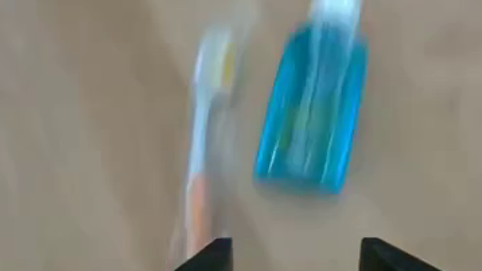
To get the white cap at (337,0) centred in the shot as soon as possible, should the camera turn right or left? Right.
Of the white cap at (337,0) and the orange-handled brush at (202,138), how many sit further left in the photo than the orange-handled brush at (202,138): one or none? None.
